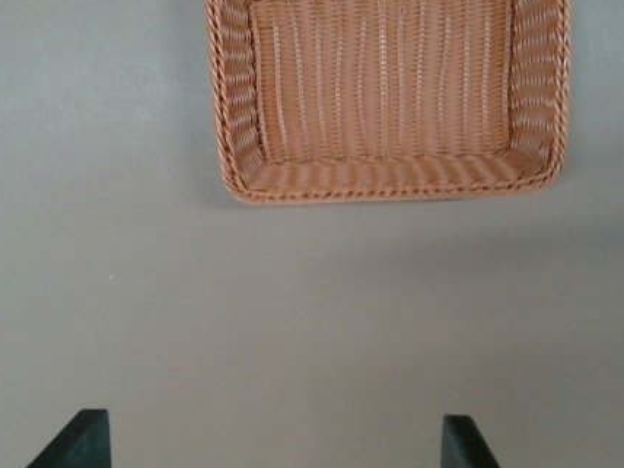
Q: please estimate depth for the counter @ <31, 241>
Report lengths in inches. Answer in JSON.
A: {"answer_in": 25.2}
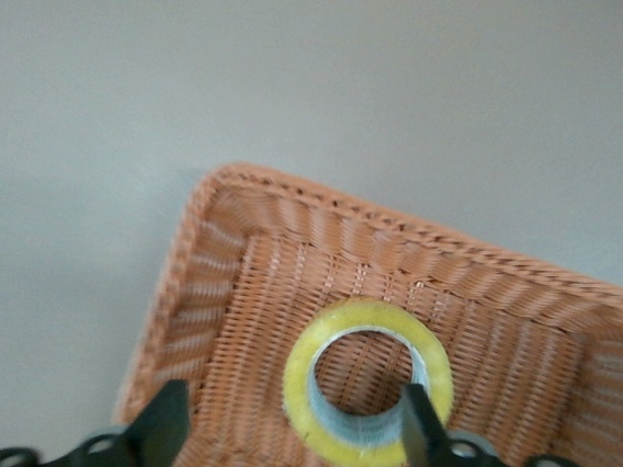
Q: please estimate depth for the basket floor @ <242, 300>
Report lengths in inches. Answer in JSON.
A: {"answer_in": 13.4}
